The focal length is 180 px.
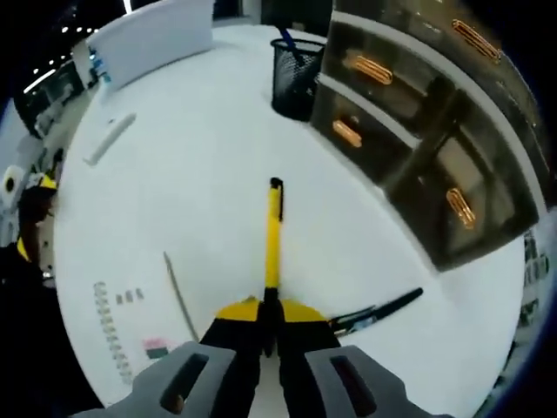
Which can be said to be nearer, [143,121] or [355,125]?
[355,125]

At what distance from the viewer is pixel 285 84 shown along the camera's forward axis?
0.183 meters

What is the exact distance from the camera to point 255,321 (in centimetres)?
8.1

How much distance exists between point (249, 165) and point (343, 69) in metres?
0.129

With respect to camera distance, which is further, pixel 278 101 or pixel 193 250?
pixel 278 101

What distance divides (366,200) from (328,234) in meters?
0.058

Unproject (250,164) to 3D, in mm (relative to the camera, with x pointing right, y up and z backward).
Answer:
(-23, 51, -176)

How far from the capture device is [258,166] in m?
0.175

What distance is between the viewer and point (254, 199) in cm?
15.9

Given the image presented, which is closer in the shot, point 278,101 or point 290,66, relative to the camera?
point 290,66

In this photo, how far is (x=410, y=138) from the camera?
103 millimetres

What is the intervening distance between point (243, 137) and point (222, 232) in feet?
0.370

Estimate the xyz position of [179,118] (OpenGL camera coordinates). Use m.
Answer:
(-0.133, 0.137, -0.211)

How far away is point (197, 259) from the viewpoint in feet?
0.439

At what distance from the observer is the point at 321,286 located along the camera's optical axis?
0.130 meters

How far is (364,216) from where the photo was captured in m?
0.158

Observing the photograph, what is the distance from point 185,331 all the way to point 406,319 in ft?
0.605
